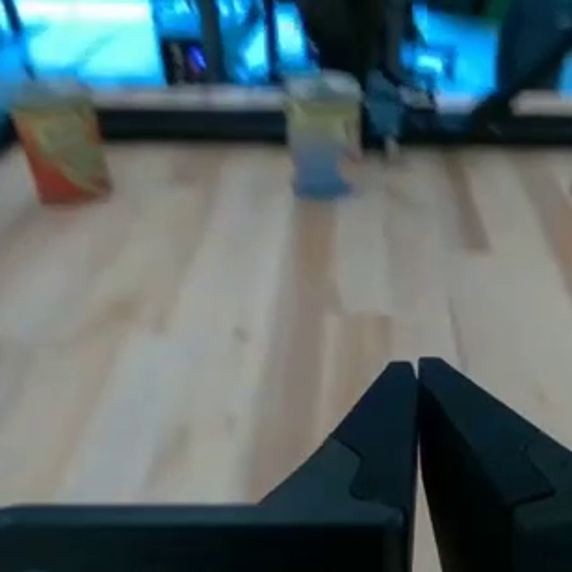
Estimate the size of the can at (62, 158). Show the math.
Actual size ≈ 10.2 cm
Edges: (47, 84), (72, 202)
Size in the image = √((72 - 47)² + (202 - 84)²) = 121 px
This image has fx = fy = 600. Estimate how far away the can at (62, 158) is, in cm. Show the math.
Distance from the camera = focal length · actual size / size in the image = 600 · 10.2 / 121 = 50.6 cm
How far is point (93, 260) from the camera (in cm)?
47.5
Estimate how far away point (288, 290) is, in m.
0.448
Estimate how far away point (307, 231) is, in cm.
51.7
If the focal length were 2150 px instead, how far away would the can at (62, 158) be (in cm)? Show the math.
Distance from the camera = focal length · actual size / size in the image = 2150 · 10.2 / 121 = 181.2 cm
